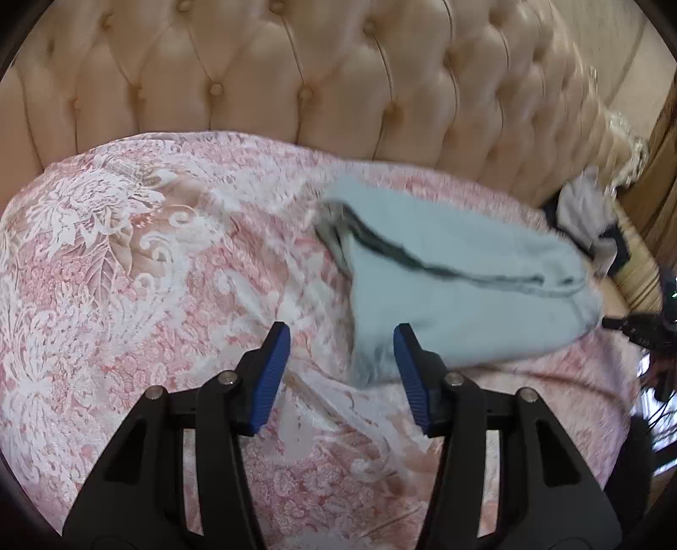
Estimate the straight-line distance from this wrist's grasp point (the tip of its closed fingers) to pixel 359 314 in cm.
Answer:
3.4

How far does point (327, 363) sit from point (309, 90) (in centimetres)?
38.3

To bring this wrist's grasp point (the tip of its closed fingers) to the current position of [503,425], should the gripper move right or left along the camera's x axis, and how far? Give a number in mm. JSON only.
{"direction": "right", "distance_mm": 55}

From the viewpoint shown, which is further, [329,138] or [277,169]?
[329,138]

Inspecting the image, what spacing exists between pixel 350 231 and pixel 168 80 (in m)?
0.381

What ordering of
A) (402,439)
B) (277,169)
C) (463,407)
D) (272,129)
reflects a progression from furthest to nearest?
(272,129)
(277,169)
(402,439)
(463,407)

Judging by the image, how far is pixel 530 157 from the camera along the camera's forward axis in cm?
46.7

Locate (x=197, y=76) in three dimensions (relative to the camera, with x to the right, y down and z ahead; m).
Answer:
(-0.213, -0.291, 0.271)

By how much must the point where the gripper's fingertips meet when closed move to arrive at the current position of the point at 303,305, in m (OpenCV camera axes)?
(-0.022, -0.012, 0.030)

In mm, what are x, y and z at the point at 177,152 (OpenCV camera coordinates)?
(-180, -130, 229)

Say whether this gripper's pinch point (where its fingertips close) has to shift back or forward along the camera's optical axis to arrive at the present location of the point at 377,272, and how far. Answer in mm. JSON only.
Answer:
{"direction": "forward", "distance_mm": 58}

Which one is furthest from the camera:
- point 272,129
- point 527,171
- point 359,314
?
point 527,171

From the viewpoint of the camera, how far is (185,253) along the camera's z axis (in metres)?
0.154

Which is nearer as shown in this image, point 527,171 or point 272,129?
point 272,129

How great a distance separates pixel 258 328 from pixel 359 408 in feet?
0.232

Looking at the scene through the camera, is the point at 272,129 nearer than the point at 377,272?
No

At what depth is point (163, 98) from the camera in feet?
0.906

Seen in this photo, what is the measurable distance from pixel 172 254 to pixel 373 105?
377 millimetres

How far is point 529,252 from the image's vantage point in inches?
10.77

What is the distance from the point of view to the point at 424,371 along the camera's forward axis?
8.4cm

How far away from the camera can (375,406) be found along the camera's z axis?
0.424ft

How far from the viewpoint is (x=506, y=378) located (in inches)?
6.85

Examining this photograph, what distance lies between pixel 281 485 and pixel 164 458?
6.9 cm

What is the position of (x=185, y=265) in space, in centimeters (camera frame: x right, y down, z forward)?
(-9.9, -0.3, 14.9)

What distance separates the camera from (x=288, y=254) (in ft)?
0.590

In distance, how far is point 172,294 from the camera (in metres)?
0.136
